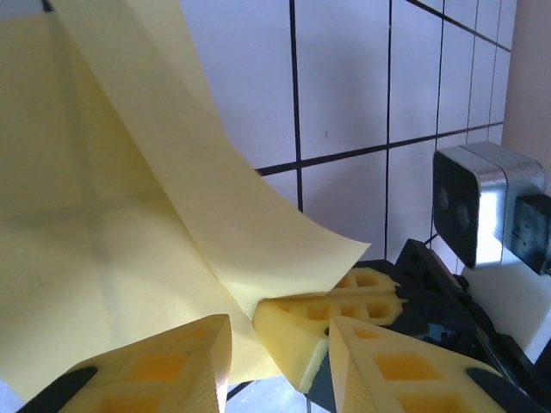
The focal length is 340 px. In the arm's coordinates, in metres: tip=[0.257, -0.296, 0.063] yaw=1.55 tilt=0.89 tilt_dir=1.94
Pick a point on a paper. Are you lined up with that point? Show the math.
Paper: pixel (103, 215)
Where the gripper would land, going straight down: (174, 284)
Offset right in the picture ≈ -0.023 m
Offset up in the picture ≈ 0.030 m
Picture right, in the arm's axes = (cos(yaw), sin(yaw)) = (cos(1.55), sin(1.55)) = (0.021, 1.000)
Picture up, in the arm's axes = (-sin(yaw), cos(yaw)) = (-1.000, 0.021)
Move = offset right × picture right + offset up × picture up = -0.023 × (0.021, 1.000) + 0.030 × (-1.000, 0.021) = (-0.030, -0.022) m
Goal = tip + move = (0.257, -0.296) + (-0.030, -0.022) = (0.227, -0.318) m
Distance to move = √((-0.030)² + (-0.022)²) = 0.037 m
Lined up (within 0.02 m)? 0.037 ≥ 0.02, so no
